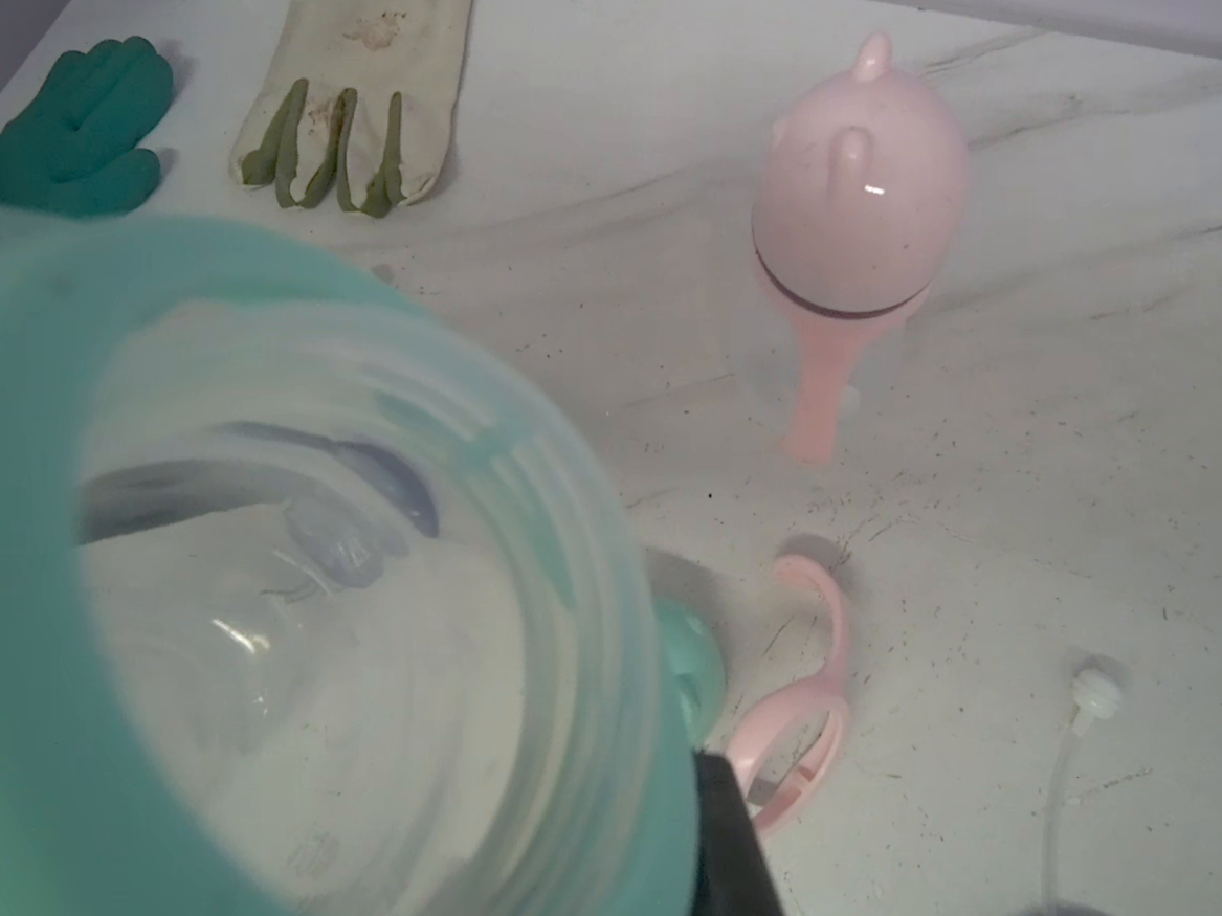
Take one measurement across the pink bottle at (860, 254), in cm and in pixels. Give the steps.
Physical size ≈ 6.4 cm
Endpoints: (752, 210), (931, 284)
Size in pixels = √((931 - 752)² + (284 - 210)²) = 194 px
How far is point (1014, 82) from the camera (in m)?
0.434
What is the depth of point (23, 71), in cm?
51.5
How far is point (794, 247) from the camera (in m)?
0.230
